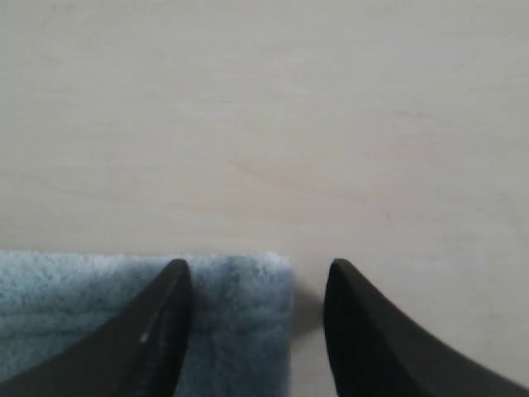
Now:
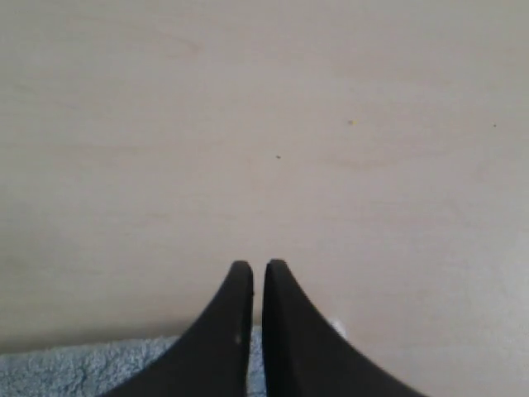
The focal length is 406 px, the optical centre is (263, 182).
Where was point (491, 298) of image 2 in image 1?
out of view
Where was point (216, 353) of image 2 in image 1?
on the gripper
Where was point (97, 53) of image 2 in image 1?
out of view
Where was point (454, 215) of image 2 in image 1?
out of view
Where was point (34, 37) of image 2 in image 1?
out of view
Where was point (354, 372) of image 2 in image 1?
on the gripper
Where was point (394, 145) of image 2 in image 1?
out of view
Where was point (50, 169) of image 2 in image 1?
out of view
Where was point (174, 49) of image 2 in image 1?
out of view
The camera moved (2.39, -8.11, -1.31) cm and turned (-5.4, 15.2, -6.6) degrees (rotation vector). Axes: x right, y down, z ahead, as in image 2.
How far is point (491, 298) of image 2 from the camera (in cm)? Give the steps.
Match in image 1: out of view, so can't triangulate
Estimated depth ≈ 18.5 cm
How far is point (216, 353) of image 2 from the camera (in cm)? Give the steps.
Match in image 1: it moves with the camera, so can't triangulate
Estimated depth ≈ 7.1 cm
